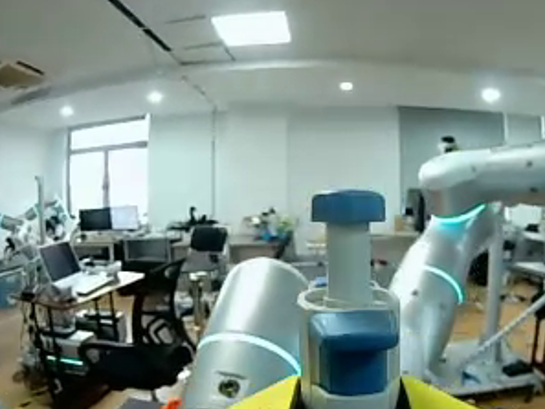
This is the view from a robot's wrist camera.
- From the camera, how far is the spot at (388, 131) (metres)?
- Roughly 5.292 metres
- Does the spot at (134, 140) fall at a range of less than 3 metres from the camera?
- No
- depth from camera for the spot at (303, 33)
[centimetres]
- Roughly 321.9 centimetres
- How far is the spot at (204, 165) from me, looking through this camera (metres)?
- Roughly 5.367 metres
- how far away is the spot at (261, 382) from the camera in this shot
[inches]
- Roughly 11.0 inches
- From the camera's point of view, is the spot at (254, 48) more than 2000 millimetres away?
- Yes
